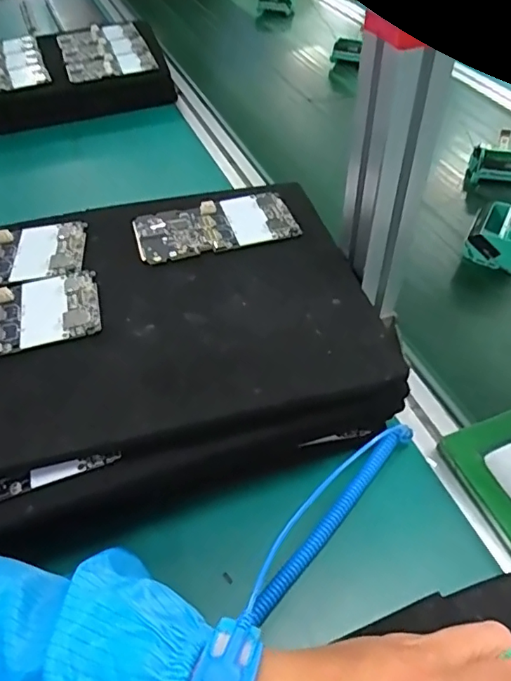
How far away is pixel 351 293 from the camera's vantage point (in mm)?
378

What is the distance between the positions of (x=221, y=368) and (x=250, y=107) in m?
1.023

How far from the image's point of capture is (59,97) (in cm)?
76.5

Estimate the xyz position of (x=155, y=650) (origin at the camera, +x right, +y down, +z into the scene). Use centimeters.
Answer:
(-4.5, 14.1, 23.4)

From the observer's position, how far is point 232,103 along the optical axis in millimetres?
1209

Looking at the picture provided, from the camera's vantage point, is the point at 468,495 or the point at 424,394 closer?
the point at 468,495

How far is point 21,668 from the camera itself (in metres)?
0.230

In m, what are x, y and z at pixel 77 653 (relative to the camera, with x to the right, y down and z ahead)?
(-0.080, 0.140, 0.231)

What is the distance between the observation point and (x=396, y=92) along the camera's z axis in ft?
0.969

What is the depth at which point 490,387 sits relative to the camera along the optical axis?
442 millimetres

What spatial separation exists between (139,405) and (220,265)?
13.6cm

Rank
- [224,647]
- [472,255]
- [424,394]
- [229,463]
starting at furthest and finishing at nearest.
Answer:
[472,255], [424,394], [229,463], [224,647]

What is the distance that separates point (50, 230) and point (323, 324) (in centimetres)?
24.1

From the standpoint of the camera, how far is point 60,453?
1.004ft

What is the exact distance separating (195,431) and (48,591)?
4.41 inches

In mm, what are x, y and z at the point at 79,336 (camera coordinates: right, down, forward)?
(-120, -3, 352)

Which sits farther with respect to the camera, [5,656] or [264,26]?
[264,26]

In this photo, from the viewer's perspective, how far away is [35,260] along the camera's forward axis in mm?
401

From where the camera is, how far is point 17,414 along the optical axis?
0.319 m

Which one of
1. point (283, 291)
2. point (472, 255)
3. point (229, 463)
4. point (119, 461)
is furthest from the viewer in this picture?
point (472, 255)

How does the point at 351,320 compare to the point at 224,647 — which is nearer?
the point at 224,647

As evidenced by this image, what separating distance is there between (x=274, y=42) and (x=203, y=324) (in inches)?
40.08

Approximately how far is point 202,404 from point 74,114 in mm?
642
